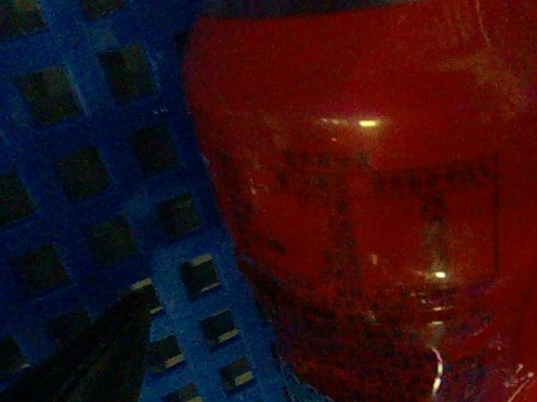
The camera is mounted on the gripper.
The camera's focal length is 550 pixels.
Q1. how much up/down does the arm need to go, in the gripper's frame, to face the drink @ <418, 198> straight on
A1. Up by 1.5 inches

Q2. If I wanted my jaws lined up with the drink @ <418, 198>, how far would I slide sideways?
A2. Right by 0.1 inches

